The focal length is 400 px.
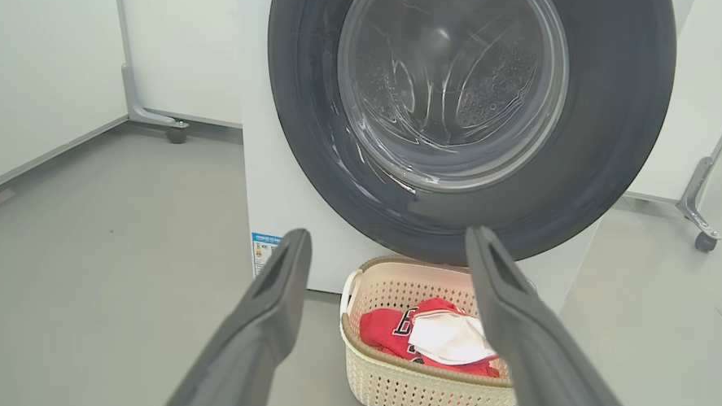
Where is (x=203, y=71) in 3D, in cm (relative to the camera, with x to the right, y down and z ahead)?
(-45.1, -38.0, 116.3)

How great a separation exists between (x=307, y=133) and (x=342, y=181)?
0.085 metres

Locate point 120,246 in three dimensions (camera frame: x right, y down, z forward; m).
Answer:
(-0.484, 0.090, 0.830)

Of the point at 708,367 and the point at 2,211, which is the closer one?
the point at 708,367

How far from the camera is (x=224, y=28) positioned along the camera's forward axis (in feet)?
3.562

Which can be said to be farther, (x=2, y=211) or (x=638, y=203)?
(x=638, y=203)

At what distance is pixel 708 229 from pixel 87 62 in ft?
5.739

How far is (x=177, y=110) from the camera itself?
1246mm

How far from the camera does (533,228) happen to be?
1.567 ft

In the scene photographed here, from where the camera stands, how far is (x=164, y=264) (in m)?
0.799

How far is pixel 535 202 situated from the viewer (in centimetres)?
53.4

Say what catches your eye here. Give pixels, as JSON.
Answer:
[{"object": "glass bowl", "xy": [452, 63]}]

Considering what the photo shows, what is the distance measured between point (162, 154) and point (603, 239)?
4.210ft

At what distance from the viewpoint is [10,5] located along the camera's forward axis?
82.8 cm

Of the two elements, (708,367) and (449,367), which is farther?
(708,367)

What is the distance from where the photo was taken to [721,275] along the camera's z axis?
954mm

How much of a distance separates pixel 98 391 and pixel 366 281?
402mm

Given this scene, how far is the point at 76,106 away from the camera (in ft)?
3.452
